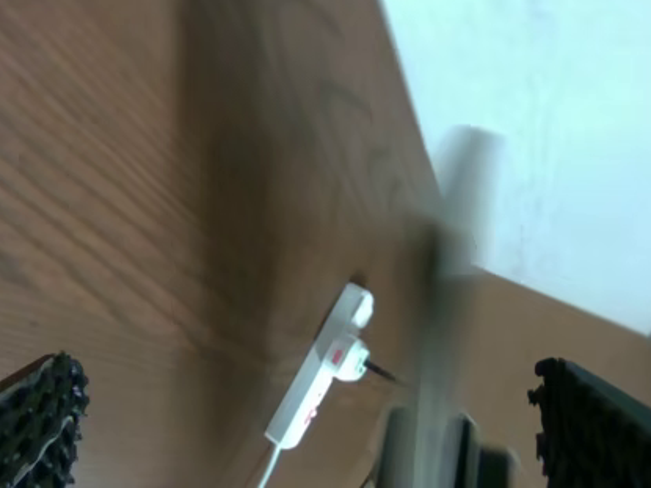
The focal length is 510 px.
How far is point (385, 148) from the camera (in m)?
0.595
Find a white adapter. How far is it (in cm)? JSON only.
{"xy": [339, 353], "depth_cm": 59.1}
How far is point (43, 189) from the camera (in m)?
0.267
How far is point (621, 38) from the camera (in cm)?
37.7
